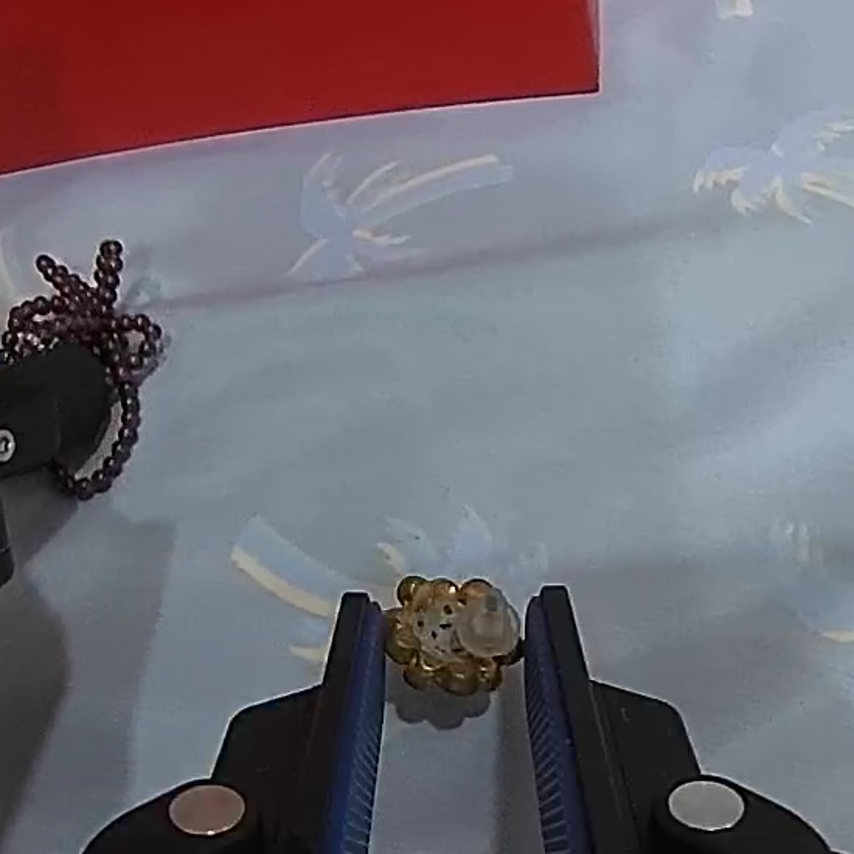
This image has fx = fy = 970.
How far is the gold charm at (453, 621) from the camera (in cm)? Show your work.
Actual size ≈ 1.5 cm
Endpoints: (450, 692), (455, 582)
Size in the image = √((455 − 450)² + (692 − 582)²) = 110 px
Distance = focal length × actual size ÷ size in the image = 970 × 1.5 ÷ 110 = 13.2 cm
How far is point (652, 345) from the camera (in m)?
0.166
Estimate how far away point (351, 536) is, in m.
0.156
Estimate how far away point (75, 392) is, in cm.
16.8
